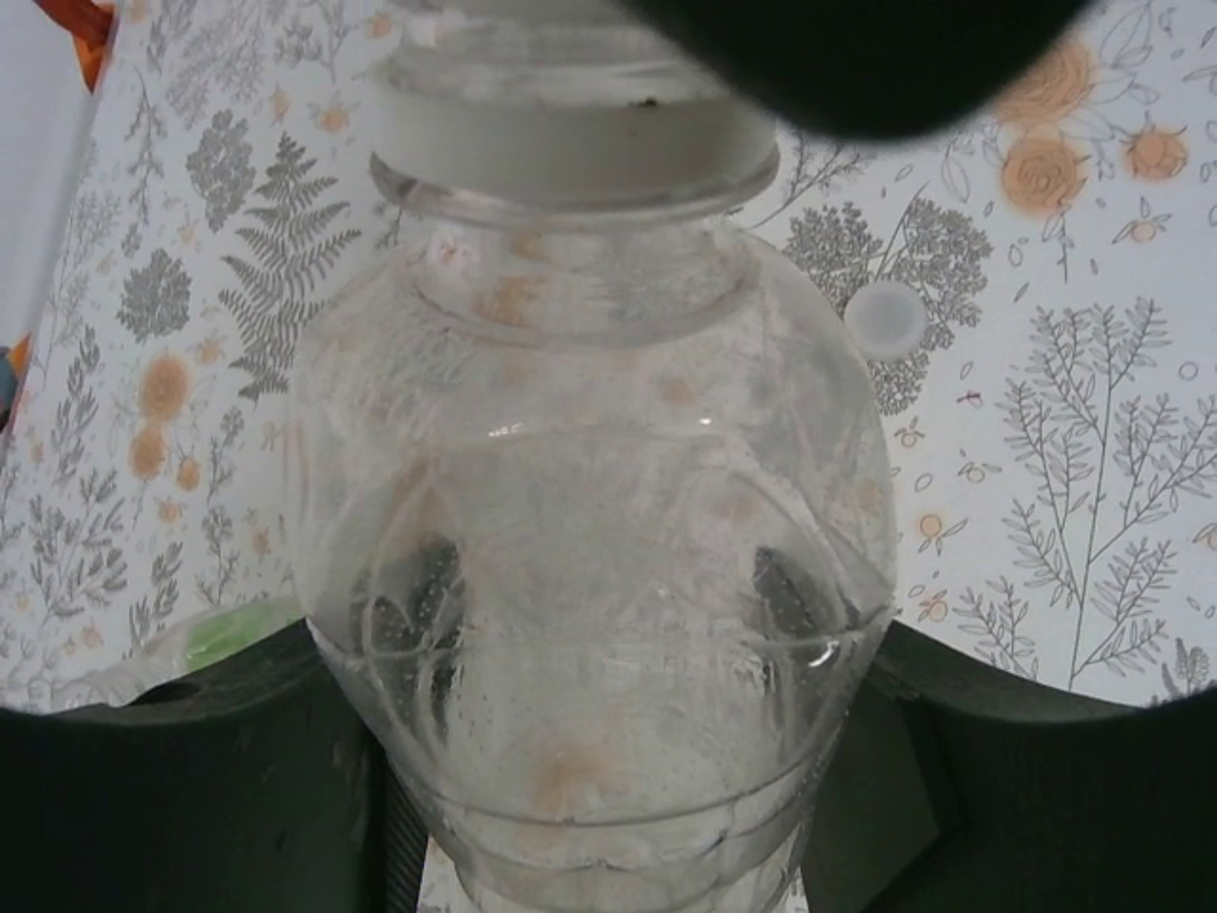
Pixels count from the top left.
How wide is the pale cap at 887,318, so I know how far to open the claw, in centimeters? 3.0 cm
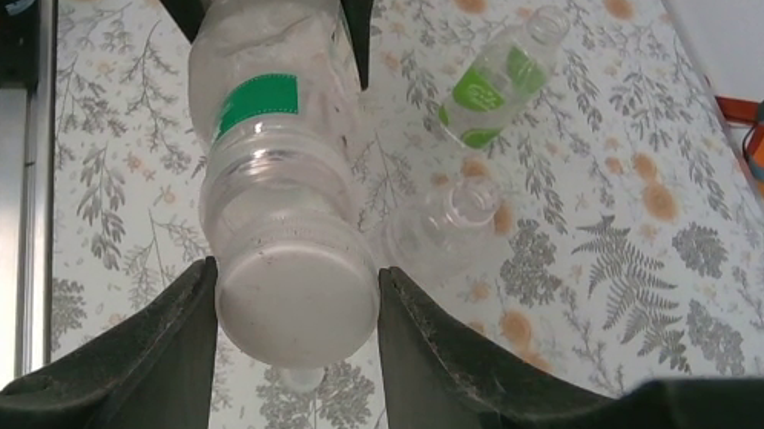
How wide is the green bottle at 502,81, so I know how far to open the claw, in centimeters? 5.9 cm
